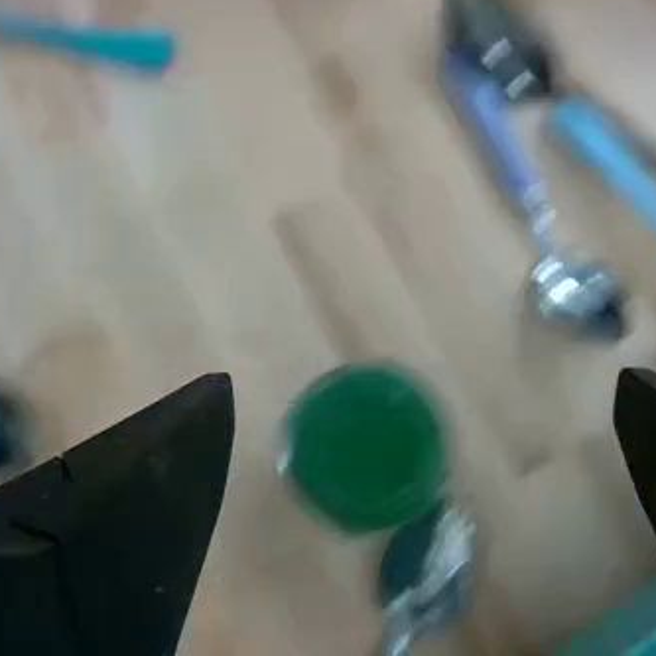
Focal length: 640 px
To center on the green lid at <367, 446>, the arm must translate left.
To be aimed dead at the green lid at <367, 446>, I should move in my camera view down.
To be level with the green lid at <367, 446>, the gripper must still advance 4.8 centimeters.
